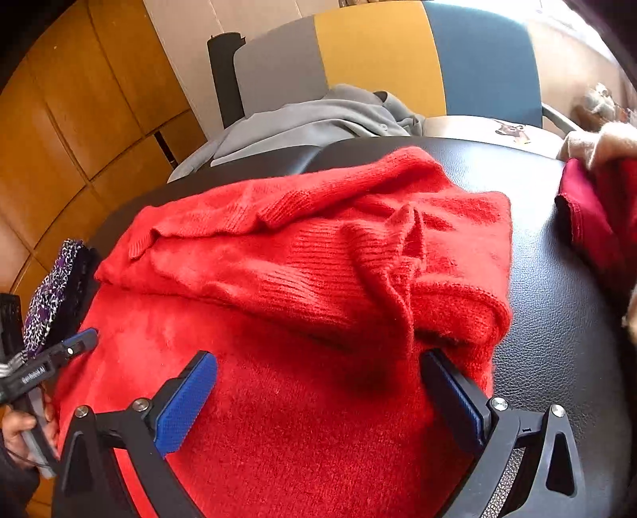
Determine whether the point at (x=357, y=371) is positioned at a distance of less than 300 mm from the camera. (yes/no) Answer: Yes.
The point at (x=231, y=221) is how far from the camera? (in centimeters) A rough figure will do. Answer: Approximately 17 cm.
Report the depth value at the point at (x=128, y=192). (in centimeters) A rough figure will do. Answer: Approximately 79 cm.
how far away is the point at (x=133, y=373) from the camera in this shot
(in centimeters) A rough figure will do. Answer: Approximately 13 cm.
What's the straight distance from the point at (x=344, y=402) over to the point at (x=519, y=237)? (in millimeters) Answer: Approximately 178 mm.
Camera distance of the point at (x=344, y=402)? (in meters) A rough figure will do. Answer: Approximately 0.10 m.
